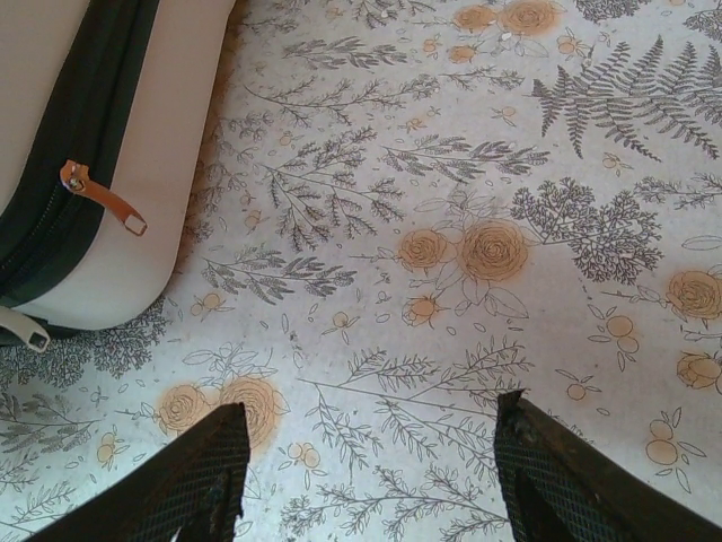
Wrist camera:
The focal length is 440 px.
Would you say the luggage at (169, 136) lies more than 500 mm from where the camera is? no
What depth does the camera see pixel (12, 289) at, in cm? 19 cm from the camera.
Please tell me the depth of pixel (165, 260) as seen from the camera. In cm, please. I'd estimate 28 cm.
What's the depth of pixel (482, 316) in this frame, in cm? Its depth is about 24 cm.
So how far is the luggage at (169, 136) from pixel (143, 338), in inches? The distance is about 5 in.
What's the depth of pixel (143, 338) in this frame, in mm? Roughly 284 mm from the viewpoint.
